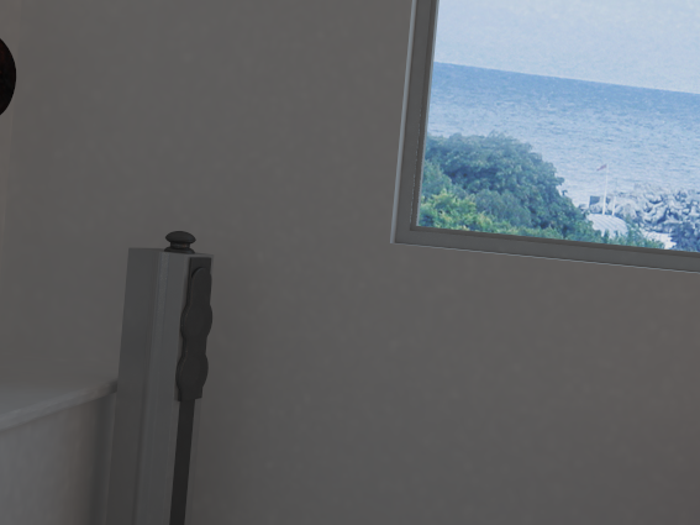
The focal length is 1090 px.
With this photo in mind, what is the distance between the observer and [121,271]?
415 cm

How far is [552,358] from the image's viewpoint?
3820 mm

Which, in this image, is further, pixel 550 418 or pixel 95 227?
pixel 95 227

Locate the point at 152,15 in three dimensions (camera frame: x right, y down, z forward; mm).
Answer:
(-733, -918, 4093)

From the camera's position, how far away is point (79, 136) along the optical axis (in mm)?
4167

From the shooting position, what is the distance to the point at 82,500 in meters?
3.75

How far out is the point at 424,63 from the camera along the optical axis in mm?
3984

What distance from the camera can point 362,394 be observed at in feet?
13.0

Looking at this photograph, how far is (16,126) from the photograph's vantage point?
422 cm

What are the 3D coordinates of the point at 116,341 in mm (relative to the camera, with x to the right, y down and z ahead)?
(-878, 297, 4160)

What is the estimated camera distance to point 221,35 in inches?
159

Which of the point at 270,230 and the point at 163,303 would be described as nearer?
the point at 163,303

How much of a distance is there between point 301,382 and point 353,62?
3.86 feet

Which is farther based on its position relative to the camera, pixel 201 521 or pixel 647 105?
pixel 201 521

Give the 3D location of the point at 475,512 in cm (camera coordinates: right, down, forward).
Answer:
(45, 89, 389)

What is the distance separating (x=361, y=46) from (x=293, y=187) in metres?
0.56

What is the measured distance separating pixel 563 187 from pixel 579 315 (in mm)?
474

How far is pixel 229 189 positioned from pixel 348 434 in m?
1.00

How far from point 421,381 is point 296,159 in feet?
3.01

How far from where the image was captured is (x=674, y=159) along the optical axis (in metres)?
3.84

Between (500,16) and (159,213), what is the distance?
4.76 ft
